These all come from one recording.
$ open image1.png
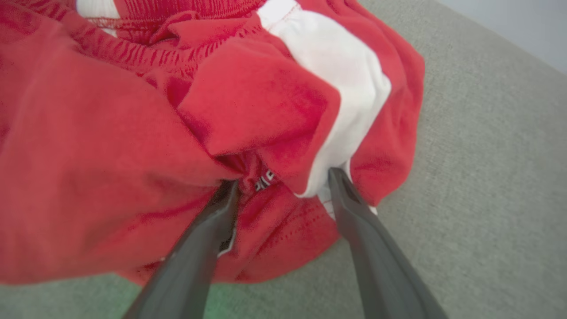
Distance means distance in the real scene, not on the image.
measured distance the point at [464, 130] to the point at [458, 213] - 43 millimetres
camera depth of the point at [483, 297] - 79 millimetres
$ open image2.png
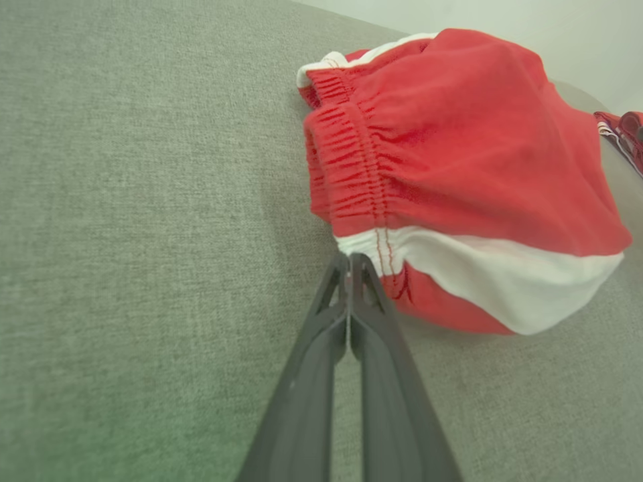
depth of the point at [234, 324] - 116 millimetres
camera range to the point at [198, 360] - 107 millimetres
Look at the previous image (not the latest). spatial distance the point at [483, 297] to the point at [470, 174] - 51 millimetres
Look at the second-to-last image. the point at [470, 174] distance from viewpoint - 95 millimetres
